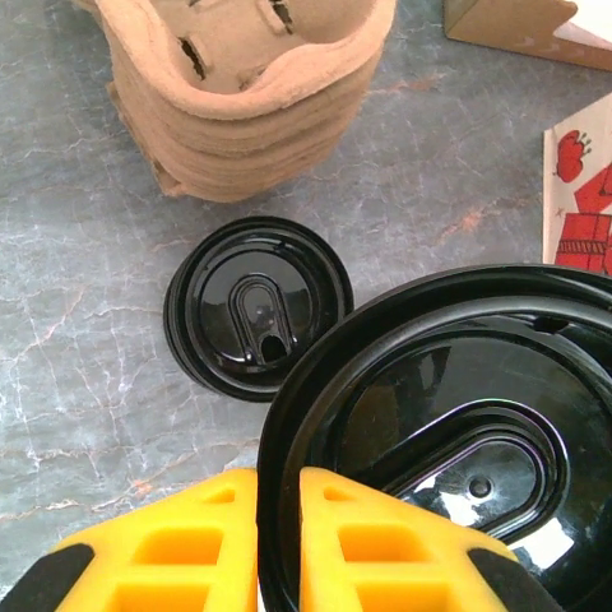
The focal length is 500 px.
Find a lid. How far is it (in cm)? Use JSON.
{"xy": [262, 287], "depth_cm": 25.7}
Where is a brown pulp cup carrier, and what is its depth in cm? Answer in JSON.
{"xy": [273, 102], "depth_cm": 18.0}
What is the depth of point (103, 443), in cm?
27.5
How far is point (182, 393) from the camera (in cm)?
28.8
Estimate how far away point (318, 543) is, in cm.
6.5
